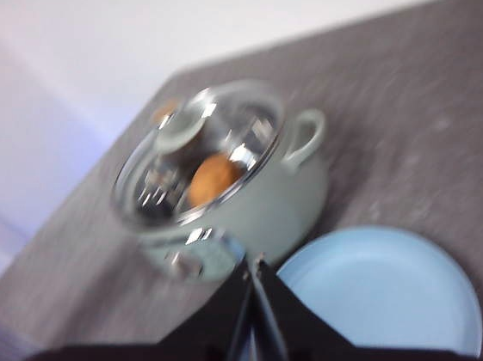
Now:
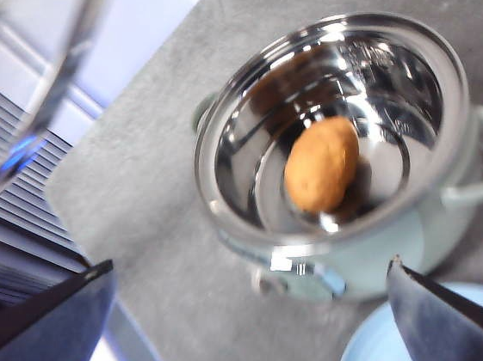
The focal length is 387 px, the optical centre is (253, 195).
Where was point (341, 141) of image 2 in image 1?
[224, 162]
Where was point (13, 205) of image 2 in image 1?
out of view
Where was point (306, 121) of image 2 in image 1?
hidden
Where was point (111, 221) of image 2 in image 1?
[50, 309]
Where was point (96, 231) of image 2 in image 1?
[35, 323]
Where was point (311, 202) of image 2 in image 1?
hidden
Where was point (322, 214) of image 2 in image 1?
hidden
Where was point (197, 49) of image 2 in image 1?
[121, 164]
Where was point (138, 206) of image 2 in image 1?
[75, 288]
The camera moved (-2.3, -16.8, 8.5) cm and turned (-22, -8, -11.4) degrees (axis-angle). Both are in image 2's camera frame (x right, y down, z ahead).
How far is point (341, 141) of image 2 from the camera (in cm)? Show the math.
In image 1: (224, 162)
Lens distortion: small
Without the rotation = (224, 162) rotated by (22, 8, 11.4) degrees = (302, -1)
Parallax in y = -1 - 141 = -142 px
Pixels from centre = -1 - 195 = -196 px
Depth = (focal length * move down - pixels from centre * move ahead) / parallax = (387 * (-16.8) - (-196) * 8.5) / (-142) = (-6501.6 - (-1666)) / (-142) = -4835.6 / (-142) = 34.1 cm
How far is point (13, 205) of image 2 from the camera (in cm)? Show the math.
In image 1: out of view, so can't triangulate
Depth: about 133.2 cm
